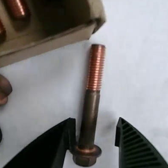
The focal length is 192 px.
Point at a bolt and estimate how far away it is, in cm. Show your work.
Position in the image: (92, 97)
Opposite edges: (83, 166), (105, 47)
Size in pixels = sqrt((105 - 83)^2 + (166 - 47)^2) = 121 px
Physical size: about 8.5 cm
Depth = focal length * physical size / size in pixels = 192 * 8.5 / 121 = 13.5 cm
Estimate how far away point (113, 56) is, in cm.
13.4
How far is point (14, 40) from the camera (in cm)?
13.9
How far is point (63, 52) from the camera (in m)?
0.137
